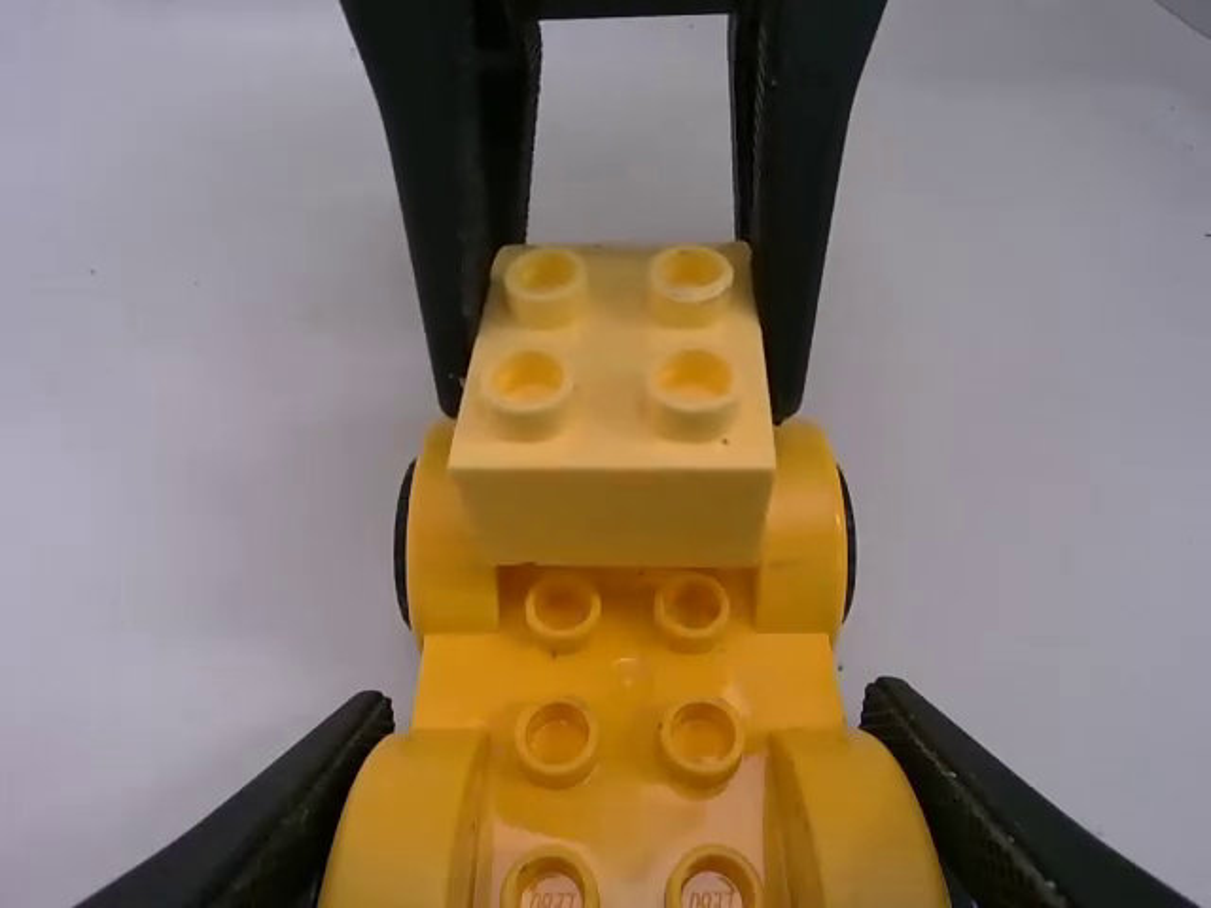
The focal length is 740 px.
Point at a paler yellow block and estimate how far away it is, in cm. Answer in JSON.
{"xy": [617, 513], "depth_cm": 7.6}
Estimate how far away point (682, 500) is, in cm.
7.4
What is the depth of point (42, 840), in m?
0.093
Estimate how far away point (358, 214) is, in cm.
18.9
